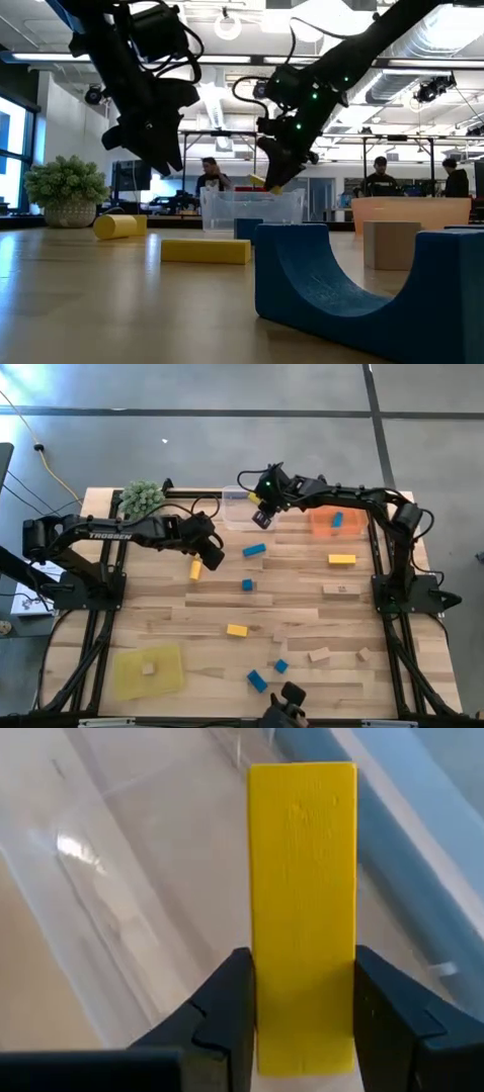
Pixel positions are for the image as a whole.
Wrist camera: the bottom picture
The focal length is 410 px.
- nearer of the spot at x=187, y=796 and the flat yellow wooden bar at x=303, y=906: The flat yellow wooden bar at x=303, y=906.
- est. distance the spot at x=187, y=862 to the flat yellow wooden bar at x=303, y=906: 12.1 cm.
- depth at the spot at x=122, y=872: 20.0 cm.
